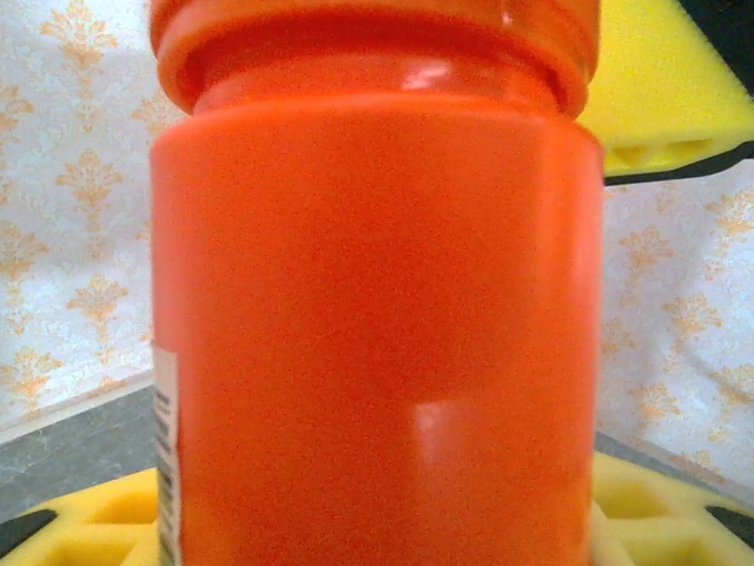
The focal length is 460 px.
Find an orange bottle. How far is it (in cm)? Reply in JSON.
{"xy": [378, 185], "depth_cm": 4.3}
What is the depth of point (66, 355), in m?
0.475
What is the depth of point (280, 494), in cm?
4.7
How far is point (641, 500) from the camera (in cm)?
6.5
